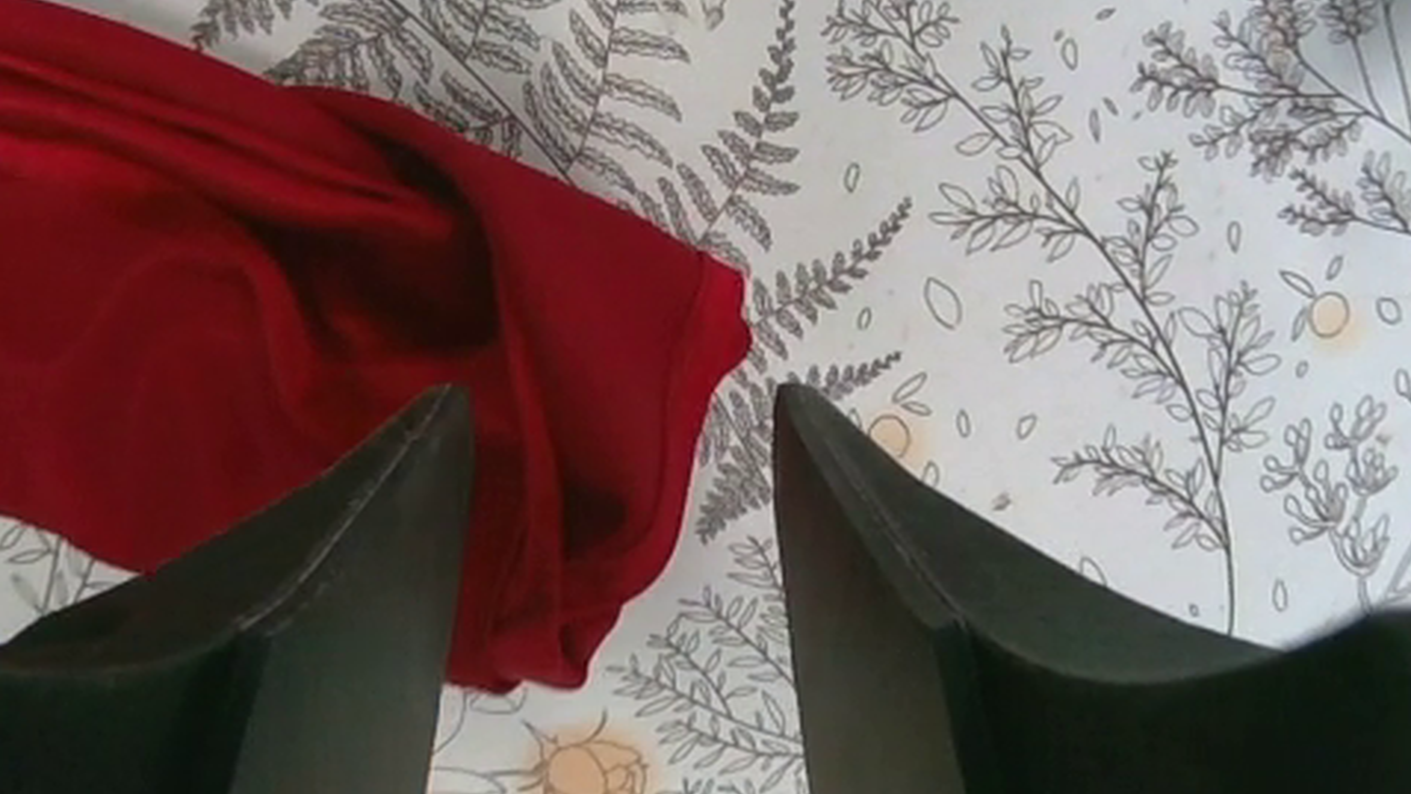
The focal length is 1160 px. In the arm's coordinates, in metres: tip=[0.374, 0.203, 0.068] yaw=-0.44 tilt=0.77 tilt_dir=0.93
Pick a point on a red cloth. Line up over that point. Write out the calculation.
Red cloth: at (33, 264)
Where the gripper would land: (581, 360)
Offset right in the picture ≈ -0.083 m
Offset up in the picture ≈ 0.015 m
Picture right, in the arm's axes = (cos(yaw), sin(yaw)) = (cos(-0.44), sin(-0.44)) = (0.905, -0.426)
Picture up, in the arm's axes = (-sin(yaw), cos(yaw)) = (0.426, 0.905)
Move = offset right × picture right + offset up × picture up = -0.083 × (0.905, -0.426) + 0.015 × (0.426, 0.905) = (-0.069, 0.049) m
Target = tip + move = (0.374, 0.203) + (-0.069, 0.049) = (0.305, 0.252) m
Length of the move = √((-0.069)² + 0.049²) = 0.085 m
Lined up already (within 0.02 m)? 0.085 ≥ 0.02, so no
